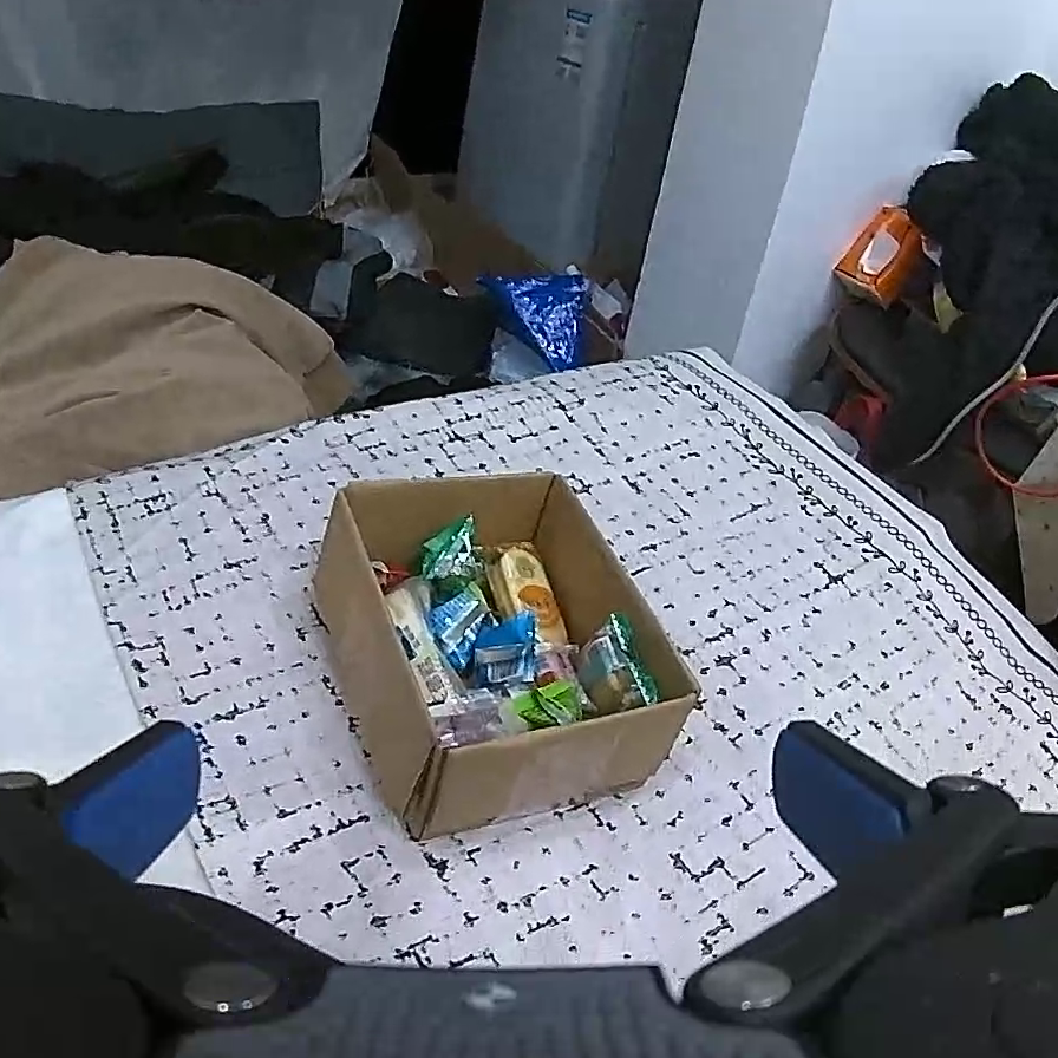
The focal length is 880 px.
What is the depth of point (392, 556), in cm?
58.4
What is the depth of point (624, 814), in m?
0.506
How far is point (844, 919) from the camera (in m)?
0.067
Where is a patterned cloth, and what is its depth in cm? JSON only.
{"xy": [808, 596], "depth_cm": 66.5}
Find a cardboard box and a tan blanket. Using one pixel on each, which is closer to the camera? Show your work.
Cardboard box: pixel (435, 789), depth ≈ 42.8 cm
Tan blanket: pixel (86, 361), depth ≈ 91.5 cm
Comparison: 42.8 < 91.5
Closer to the camera: cardboard box
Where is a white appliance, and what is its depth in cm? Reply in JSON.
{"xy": [579, 69], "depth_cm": 150.5}
